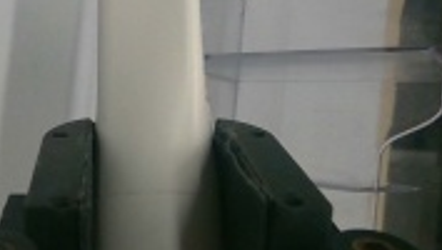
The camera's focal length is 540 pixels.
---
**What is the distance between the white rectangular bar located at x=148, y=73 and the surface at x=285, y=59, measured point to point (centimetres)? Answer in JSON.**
{"result_cm": 11.4}

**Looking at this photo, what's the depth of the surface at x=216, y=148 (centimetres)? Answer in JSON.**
{"result_cm": 8.9}

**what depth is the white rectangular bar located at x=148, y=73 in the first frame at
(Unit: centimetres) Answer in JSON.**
{"result_cm": 8.5}

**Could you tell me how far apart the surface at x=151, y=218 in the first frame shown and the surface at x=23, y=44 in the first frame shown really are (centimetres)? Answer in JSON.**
{"result_cm": 10.1}

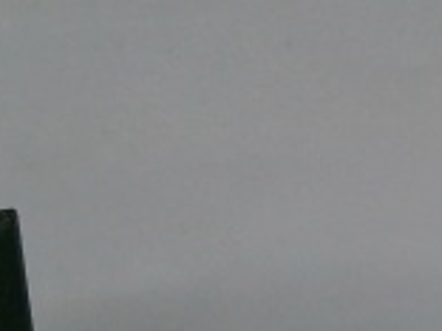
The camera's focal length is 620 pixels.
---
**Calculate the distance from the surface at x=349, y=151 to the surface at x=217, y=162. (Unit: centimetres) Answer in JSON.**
{"result_cm": 4.7}

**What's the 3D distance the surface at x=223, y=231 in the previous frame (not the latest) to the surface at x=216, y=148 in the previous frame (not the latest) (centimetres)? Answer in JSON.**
{"result_cm": 1.3}

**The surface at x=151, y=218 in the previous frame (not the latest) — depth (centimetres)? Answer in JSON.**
{"result_cm": 8.4}

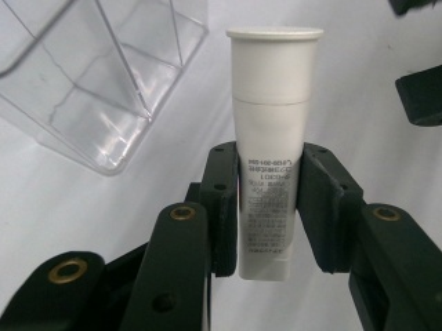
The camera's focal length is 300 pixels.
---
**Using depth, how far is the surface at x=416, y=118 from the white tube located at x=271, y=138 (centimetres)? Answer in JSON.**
{"result_cm": 6.5}

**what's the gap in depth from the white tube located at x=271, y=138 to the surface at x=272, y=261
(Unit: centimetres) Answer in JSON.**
{"result_cm": 2.1}

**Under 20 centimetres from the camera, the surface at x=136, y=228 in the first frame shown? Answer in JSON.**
{"result": true}

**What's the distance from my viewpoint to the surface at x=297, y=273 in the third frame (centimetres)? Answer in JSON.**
{"result_cm": 16.9}

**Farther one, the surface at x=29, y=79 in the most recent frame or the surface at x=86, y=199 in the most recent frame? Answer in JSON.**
{"result": "surface at x=86, y=199 in the most recent frame"}

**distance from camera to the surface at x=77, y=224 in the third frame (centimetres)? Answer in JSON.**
{"result_cm": 17.6}

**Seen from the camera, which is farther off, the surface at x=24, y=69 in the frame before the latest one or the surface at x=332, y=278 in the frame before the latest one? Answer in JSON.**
{"result": "surface at x=24, y=69 in the frame before the latest one"}

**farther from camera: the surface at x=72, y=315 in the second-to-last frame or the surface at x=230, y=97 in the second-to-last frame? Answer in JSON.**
{"result": "surface at x=230, y=97 in the second-to-last frame"}

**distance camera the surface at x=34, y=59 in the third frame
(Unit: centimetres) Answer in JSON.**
{"result_cm": 10.2}

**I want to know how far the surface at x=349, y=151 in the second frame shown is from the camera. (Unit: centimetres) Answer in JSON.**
{"result_cm": 21.3}

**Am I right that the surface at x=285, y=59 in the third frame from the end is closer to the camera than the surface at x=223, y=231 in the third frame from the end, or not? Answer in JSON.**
{"result": false}

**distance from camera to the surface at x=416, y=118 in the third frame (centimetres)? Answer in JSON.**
{"result_cm": 10.9}

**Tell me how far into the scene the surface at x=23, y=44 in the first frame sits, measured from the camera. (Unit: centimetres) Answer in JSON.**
{"result_cm": 16.2}

